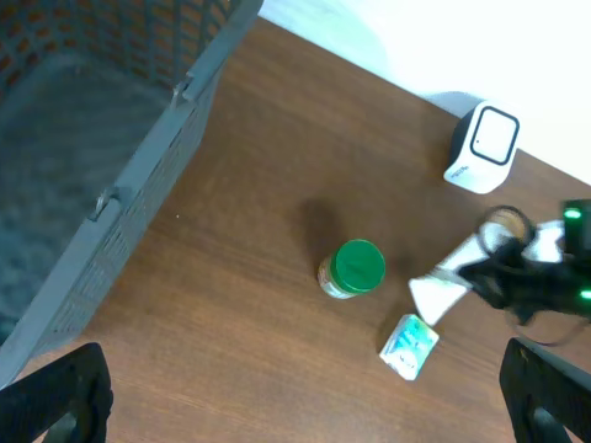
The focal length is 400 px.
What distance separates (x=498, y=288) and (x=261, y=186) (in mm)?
346

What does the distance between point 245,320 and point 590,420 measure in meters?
0.489

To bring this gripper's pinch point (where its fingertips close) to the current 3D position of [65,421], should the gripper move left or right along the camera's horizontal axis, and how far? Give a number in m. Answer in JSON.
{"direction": "left", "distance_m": 0.051}

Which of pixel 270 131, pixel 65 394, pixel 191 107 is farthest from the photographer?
pixel 270 131

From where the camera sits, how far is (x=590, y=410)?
0.211ft

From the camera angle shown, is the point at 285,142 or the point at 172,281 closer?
the point at 172,281

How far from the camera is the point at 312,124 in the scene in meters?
0.647

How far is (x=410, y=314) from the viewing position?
0.562m

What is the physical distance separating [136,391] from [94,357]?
1.447 feet

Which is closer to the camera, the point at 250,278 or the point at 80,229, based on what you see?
the point at 80,229

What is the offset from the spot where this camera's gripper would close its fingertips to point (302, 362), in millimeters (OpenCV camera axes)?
(7, 152, 433)

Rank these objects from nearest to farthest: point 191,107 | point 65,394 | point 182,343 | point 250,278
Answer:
1. point 65,394
2. point 191,107
3. point 182,343
4. point 250,278

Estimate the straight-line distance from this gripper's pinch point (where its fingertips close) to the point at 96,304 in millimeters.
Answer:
434

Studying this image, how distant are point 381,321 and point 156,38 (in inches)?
18.79

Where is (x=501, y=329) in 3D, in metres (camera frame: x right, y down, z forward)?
(0.322, 0.168, 0.609)

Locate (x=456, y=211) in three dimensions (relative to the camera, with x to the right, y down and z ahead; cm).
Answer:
(27.0, -1.8, 66.1)

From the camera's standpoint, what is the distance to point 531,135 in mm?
708

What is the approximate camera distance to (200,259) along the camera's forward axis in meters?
0.541

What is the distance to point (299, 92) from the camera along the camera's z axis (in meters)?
0.660

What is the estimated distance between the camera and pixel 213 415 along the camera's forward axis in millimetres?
485

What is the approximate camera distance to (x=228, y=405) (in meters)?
0.492

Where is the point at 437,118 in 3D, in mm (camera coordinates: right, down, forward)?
(257, -186, 713)

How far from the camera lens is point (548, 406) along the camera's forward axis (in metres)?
0.074

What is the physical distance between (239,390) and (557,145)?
26.78 inches

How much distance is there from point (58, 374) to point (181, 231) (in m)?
0.478

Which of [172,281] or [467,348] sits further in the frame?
[467,348]

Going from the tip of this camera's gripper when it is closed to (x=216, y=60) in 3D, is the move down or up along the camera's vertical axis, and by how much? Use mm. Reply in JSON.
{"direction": "up", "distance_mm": 159}
